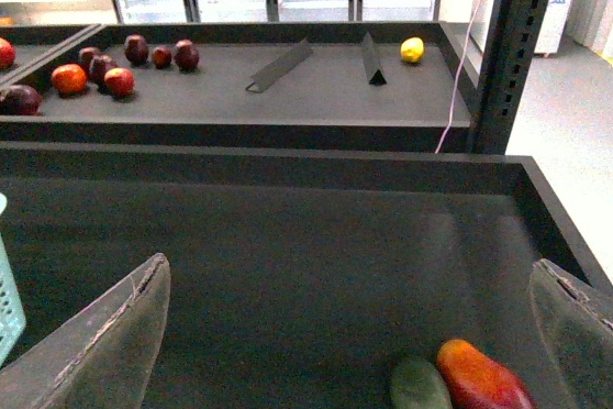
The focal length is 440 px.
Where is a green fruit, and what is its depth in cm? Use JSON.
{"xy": [421, 400], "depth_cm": 43.1}
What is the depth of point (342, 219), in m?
0.74
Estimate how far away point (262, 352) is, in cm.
53.4
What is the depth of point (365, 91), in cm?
117.0
